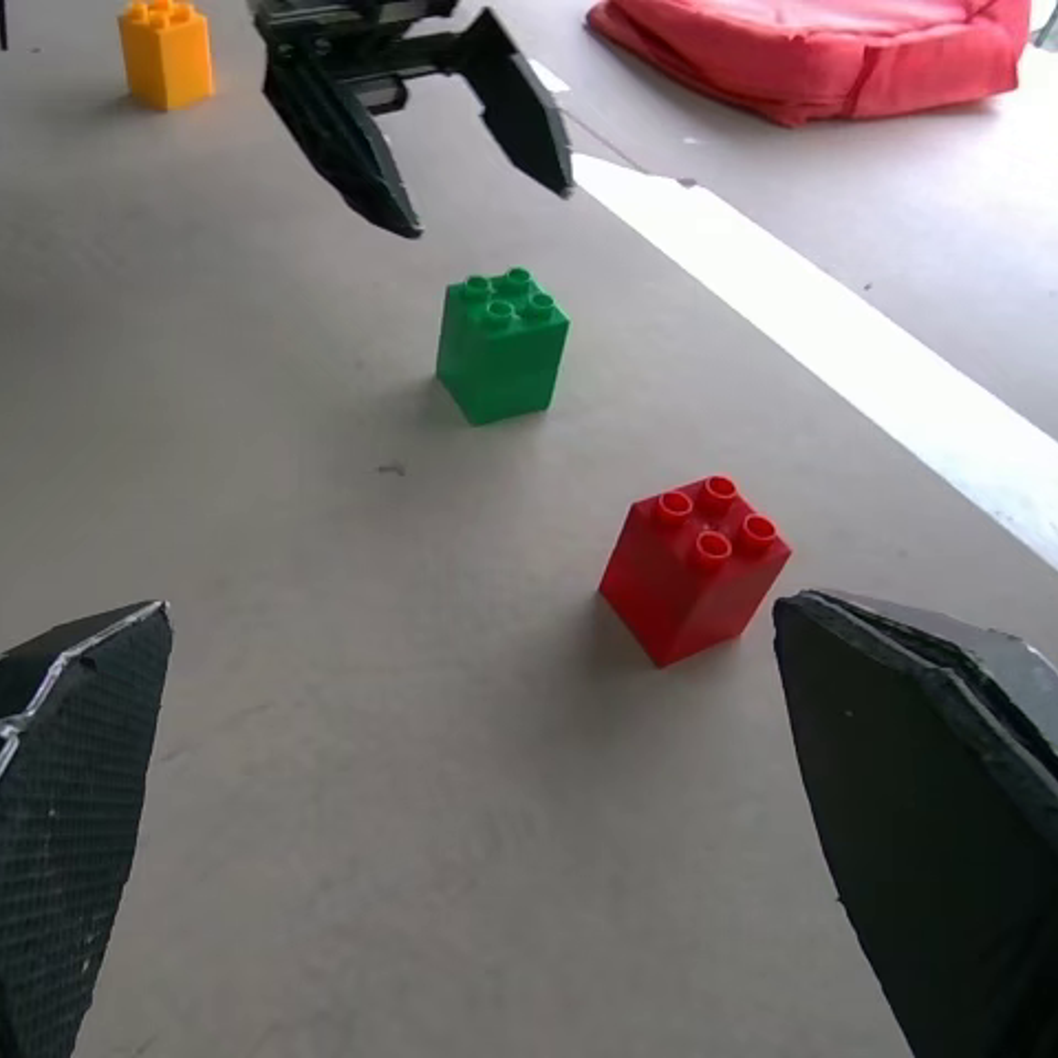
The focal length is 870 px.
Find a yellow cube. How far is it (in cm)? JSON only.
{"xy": [168, 54], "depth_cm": 41.6}
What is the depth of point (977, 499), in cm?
28.2
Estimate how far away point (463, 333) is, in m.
0.28
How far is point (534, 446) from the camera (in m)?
0.29
